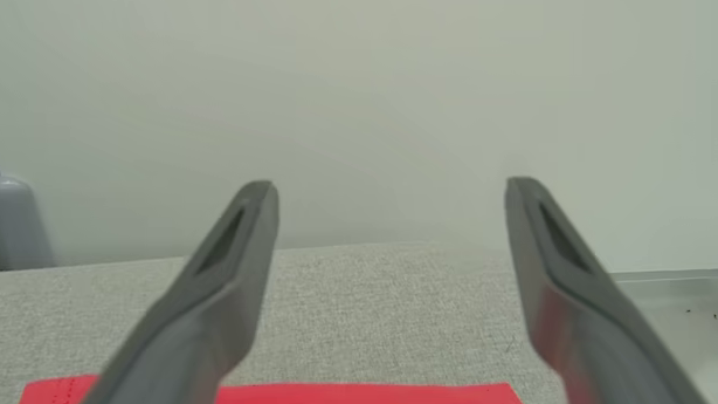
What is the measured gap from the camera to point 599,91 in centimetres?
65.4

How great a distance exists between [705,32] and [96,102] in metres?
0.656

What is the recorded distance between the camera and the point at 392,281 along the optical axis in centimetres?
36.0

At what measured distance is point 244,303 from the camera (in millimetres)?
89

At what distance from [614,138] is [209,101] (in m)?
0.482

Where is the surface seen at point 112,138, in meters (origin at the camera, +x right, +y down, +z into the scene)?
(-0.241, -0.062, 0.570)

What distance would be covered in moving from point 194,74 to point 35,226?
0.806ft

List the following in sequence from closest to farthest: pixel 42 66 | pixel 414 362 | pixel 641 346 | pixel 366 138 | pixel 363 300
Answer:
pixel 641 346
pixel 414 362
pixel 363 300
pixel 42 66
pixel 366 138

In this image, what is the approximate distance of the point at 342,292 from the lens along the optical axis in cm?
34.8

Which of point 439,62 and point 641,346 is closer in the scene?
point 641,346

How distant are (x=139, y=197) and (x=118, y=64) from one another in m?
0.156

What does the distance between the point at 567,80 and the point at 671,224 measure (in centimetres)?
31.5

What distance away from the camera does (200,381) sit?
0.077m

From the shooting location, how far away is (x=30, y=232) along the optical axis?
61.9cm

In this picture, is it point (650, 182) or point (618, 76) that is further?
point (650, 182)

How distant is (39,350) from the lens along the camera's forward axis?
0.289m

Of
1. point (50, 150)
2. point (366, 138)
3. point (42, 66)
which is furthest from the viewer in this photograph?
point (366, 138)

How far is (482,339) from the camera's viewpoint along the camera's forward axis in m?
0.327

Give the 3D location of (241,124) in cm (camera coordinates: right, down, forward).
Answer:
(-12.0, -7.9, 59.2)

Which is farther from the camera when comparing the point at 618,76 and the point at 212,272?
the point at 618,76

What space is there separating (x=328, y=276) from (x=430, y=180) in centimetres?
36.0

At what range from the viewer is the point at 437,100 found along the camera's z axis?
0.625m

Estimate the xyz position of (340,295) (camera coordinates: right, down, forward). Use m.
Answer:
(-0.010, 0.055, 0.347)
